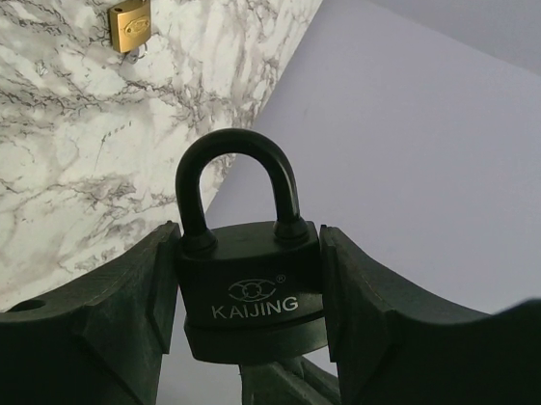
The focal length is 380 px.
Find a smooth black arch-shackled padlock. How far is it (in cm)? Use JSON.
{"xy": [249, 278], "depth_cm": 13.4}
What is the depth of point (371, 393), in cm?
7.6
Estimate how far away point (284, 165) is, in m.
0.130
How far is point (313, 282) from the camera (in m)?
0.138
